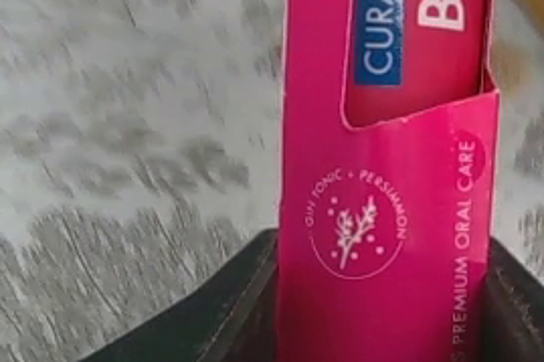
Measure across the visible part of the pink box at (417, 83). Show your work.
True span ~ 3.3 cm
Edges: (285, 71), (494, 90)
Span in the image = sqrt((494 - 285)**2 + (90 - 71)**2) = 210 px
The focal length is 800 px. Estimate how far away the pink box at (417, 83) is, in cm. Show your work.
Distance = focal length * true span / span in the image = 800 * 3.3 / 210 = 12.6 cm
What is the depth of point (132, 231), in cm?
32.5
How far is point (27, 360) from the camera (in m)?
0.308
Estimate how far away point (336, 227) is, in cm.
11.8
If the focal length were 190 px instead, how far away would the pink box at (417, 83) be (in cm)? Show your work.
Distance = focal length * true span / span in the image = 190 * 3.3 / 210 = 3.0 cm
